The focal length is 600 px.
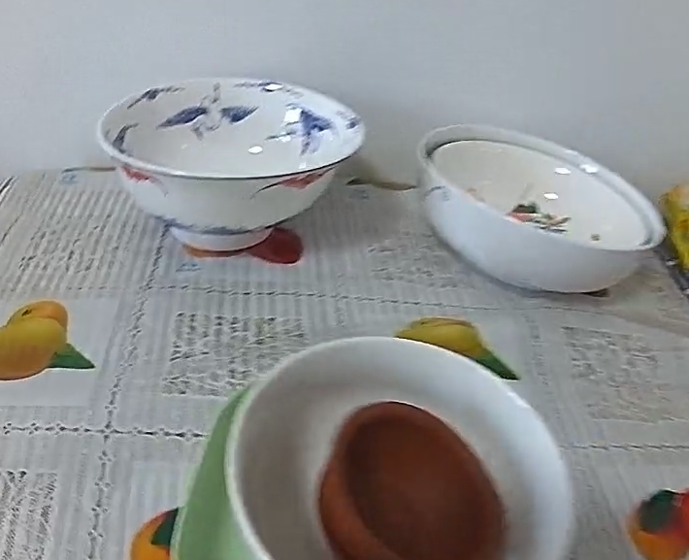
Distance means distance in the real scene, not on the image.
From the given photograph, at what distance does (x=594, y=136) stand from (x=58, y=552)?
21.60 inches

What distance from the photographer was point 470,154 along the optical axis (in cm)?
49.5

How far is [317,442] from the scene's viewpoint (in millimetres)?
210

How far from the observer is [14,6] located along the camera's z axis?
41.0 cm

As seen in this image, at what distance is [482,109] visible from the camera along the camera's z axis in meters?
0.520

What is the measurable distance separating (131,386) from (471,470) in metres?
0.181

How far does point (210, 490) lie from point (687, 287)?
1.496ft

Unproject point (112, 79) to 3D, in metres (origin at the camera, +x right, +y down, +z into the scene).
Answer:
(-0.195, -0.179, 0.462)

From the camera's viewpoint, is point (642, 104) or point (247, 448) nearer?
point (247, 448)

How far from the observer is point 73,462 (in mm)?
254

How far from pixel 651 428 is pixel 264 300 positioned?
254mm

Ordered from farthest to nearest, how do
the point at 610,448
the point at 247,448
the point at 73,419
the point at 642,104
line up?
the point at 642,104 → the point at 610,448 → the point at 73,419 → the point at 247,448

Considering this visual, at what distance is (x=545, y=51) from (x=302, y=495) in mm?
453

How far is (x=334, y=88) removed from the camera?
496 mm

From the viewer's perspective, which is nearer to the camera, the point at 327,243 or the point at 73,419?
the point at 73,419

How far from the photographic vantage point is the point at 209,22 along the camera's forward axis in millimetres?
452

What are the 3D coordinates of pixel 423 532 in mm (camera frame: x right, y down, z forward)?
(28, 91, 202)

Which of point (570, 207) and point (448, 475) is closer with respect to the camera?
point (448, 475)

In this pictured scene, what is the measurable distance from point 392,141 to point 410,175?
0.037 m

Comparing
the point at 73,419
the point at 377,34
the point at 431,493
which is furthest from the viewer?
the point at 377,34

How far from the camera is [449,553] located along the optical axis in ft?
0.619

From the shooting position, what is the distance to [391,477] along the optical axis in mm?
212

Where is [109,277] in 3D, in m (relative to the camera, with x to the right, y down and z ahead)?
(-0.152, -0.009, 0.370)
